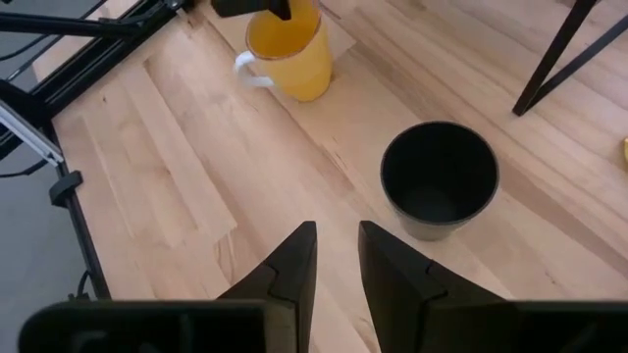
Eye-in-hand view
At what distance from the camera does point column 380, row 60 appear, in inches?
Maybe 16.4 in.
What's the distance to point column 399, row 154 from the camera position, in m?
About 0.251 m.
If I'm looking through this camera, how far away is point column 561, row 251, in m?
I'd estimate 0.293 m.
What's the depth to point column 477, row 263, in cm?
Around 30.9 cm.
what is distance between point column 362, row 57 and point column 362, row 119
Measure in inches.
Close to 3.8 in.
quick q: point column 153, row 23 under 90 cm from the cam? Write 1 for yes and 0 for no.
1
